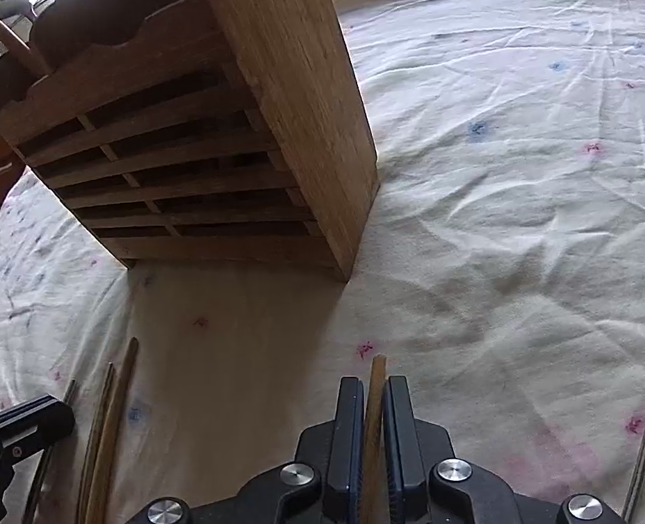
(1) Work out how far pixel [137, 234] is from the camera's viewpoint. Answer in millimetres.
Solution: About 193 mm.
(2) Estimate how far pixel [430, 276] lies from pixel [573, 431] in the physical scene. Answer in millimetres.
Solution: They're about 75 mm apart.
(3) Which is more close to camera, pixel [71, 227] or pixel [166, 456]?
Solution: Closer: pixel [166, 456]
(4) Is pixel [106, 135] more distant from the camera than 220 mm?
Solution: no
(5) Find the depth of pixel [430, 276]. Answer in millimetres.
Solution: Its depth is about 153 mm.
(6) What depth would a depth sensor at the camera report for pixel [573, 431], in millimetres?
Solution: The depth is 102 mm.
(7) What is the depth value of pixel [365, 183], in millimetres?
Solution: That's 177 mm.
